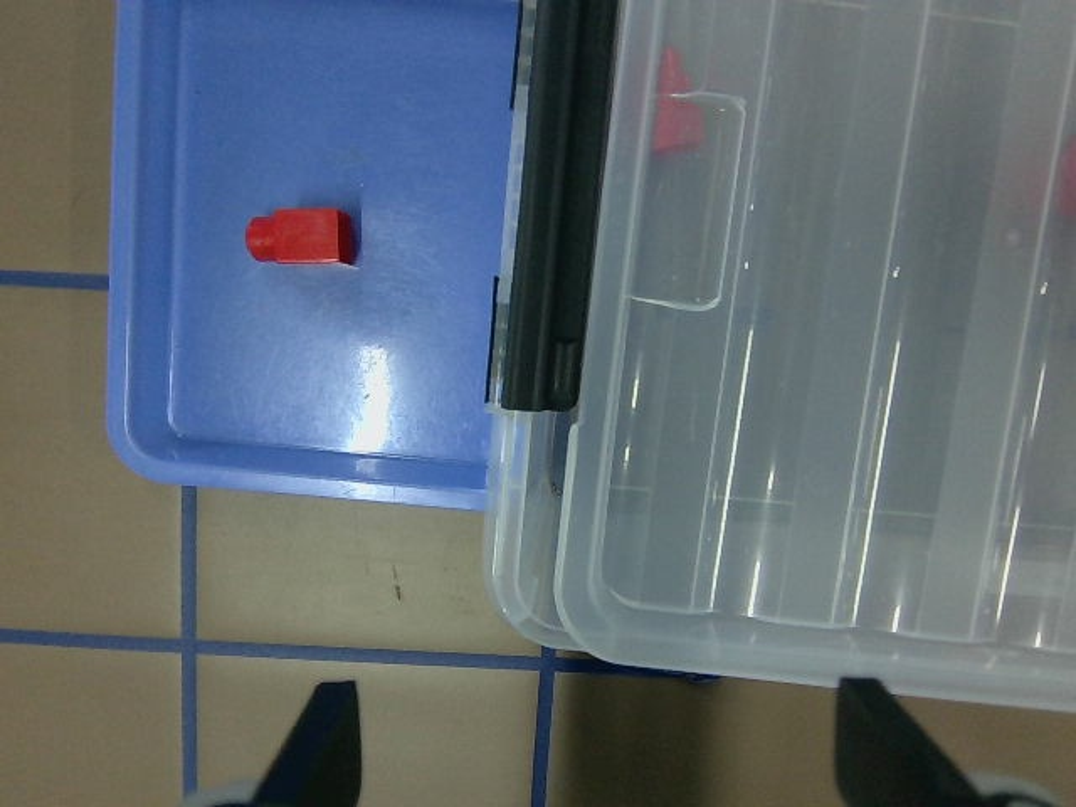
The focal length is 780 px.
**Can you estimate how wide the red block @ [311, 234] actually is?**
3.1 cm

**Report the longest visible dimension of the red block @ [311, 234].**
6.3 cm

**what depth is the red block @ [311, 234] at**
45.6 cm

